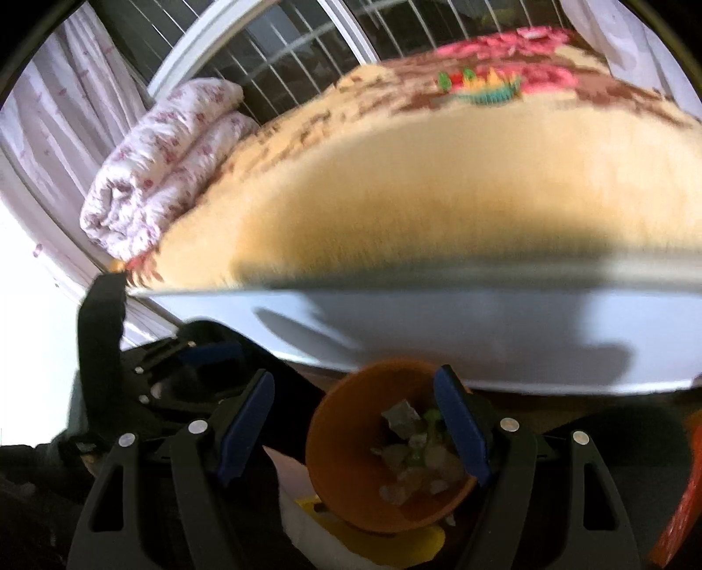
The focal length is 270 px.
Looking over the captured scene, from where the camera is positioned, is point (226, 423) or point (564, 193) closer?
point (226, 423)

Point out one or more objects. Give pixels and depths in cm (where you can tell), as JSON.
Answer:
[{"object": "metal grille", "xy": [281, 48]}, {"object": "fuzzy cream-yellow blanket", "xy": [461, 193], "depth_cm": 12.8}]

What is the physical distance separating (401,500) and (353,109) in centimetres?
65.2

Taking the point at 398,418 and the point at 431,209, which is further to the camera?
the point at 398,418

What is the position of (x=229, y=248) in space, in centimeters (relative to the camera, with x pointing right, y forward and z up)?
(-12.6, 24.9, 5.6)

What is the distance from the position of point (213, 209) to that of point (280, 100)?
0.79m

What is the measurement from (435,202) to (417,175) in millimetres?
25

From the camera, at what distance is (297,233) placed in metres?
0.19

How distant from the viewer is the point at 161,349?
0.639 ft

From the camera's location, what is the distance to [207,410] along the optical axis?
147mm

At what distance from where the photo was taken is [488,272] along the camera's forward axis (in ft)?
0.51

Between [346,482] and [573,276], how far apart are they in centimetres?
39.3

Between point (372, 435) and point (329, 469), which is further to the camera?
point (372, 435)

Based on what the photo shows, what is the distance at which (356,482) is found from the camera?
364mm

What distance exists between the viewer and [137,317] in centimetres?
73.5

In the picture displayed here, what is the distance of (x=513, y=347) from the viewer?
28.7 centimetres

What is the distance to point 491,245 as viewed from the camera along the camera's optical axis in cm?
13.1

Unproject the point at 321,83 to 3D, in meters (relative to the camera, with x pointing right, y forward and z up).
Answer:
(-0.114, 0.713, 0.777)
